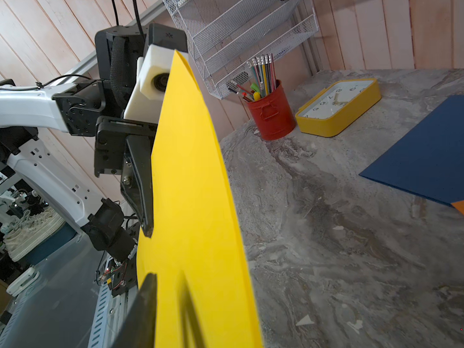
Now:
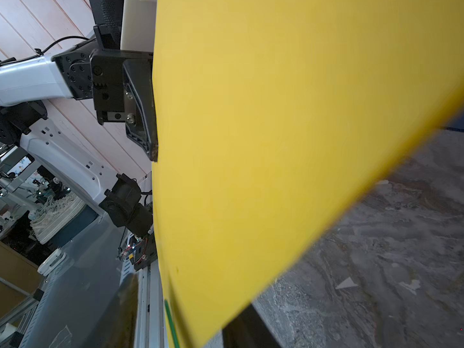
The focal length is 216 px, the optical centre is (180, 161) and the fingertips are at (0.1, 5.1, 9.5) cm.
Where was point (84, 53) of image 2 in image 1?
[85, 100]
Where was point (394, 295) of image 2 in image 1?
[342, 333]
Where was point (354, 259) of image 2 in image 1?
[312, 298]
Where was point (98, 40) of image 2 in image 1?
[100, 92]
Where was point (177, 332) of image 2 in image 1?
out of view
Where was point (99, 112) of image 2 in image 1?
[97, 169]
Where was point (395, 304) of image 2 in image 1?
[342, 342]
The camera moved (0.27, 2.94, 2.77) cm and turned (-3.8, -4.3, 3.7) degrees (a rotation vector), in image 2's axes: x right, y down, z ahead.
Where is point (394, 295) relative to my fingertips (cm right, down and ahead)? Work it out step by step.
Same point in image 1: (342, 333)
Lens distortion: small
With the camera's turn undone = (342, 333) rotated by (3.8, 4.3, -3.7) degrees = (371, 309)
Disparity in x = 371 - 394 = -23 px
Pixels from centre = 371 - 180 = 191 px
Depth = (focal length · move right - pixels from centre · move ahead) / disparity = (216 · 0.27 - 191 · 2.77) / (-23) = (58.32 - 529.07) / (-23) = -470.75 / (-23) = 20.5 cm
Right of the camera ≈ 20.4 cm
Down from the camera ≈ 11.9 cm
Offset = (right, down, depth) - fingertips = (20.4, 11.9, 20.5) - (0.1, 5.1, 9.5) = (20.3, 6.8, 11.0) cm
Would the fingertips close on that exact spot? no
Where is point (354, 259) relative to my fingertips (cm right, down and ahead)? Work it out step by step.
Same point in image 1: (312, 298)
Lens distortion: small, but non-square pixels can throw off triangulation
Depth by eye ≈ 23.7 cm
Right of the camera ≈ 19.2 cm
Down from the camera ≈ 10.1 cm
Offset = (right, down, depth) - fingertips = (19.2, 10.1, 23.7) - (0.1, 5.1, 9.5) = (19.1, 5.0, 14.2) cm
Would the fingertips close on that exact spot? no
